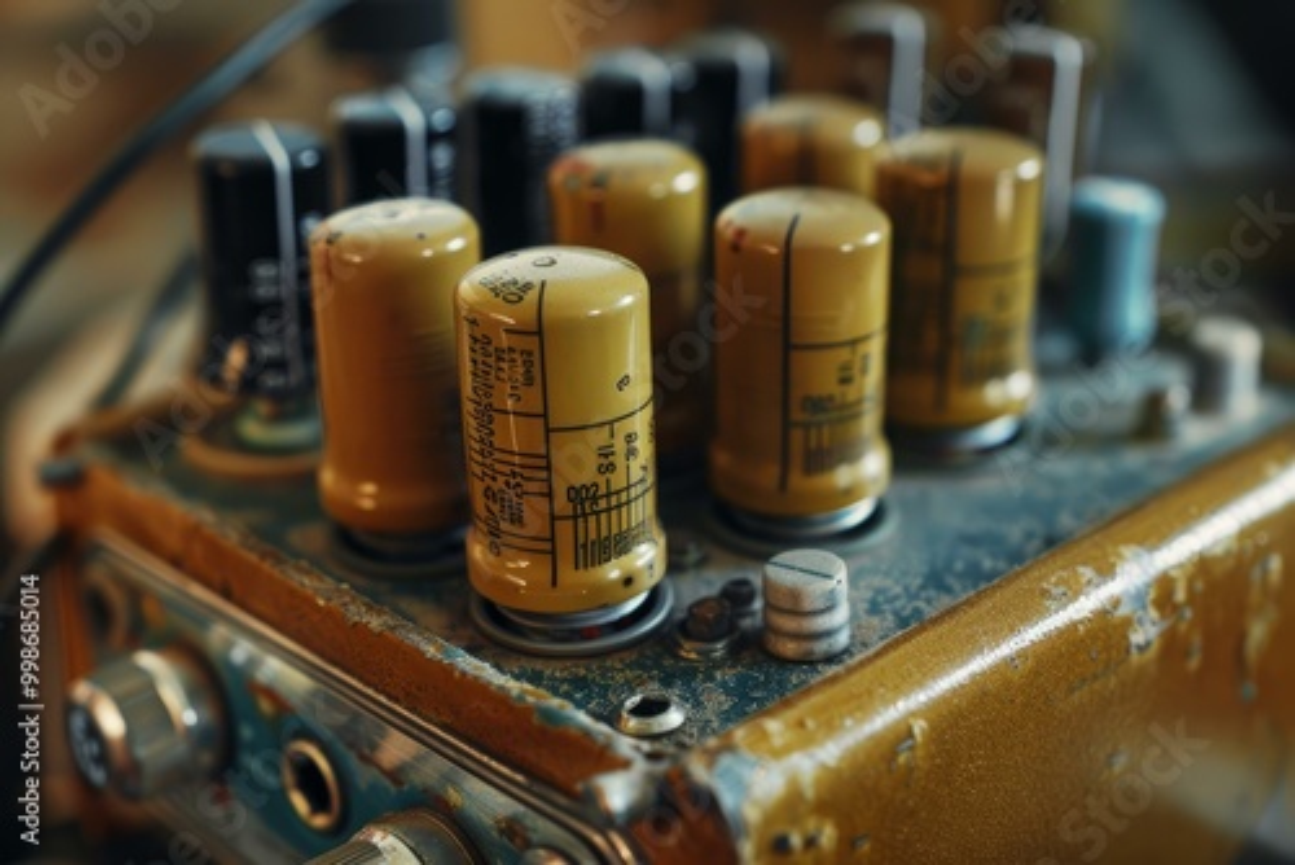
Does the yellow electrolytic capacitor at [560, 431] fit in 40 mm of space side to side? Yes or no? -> yes
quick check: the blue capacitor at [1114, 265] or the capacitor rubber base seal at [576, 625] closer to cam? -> the capacitor rubber base seal
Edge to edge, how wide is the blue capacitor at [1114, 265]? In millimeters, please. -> about 14 mm
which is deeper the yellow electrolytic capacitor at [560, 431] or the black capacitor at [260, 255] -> the black capacitor
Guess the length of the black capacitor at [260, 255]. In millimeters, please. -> about 43 mm
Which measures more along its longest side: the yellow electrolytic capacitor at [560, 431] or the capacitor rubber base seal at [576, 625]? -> the yellow electrolytic capacitor
